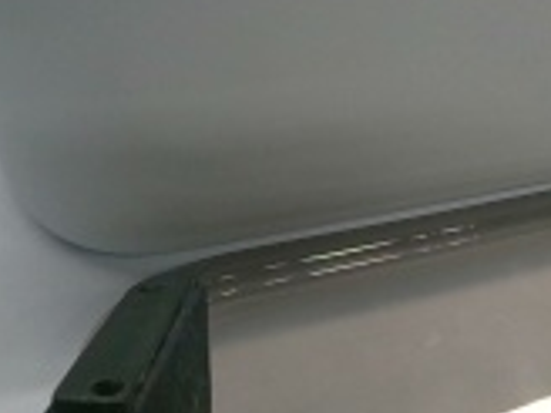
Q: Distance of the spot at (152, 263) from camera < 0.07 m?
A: Nope
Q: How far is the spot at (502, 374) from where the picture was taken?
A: 0.154 m
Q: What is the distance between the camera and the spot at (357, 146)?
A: 0.148 m
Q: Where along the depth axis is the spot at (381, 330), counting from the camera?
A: 0.158 m
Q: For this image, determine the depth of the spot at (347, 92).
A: 0.134 m
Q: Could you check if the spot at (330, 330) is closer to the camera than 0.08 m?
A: Nope
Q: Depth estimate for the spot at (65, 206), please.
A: 0.146 m
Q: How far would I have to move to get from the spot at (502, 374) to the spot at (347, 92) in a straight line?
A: 0.070 m
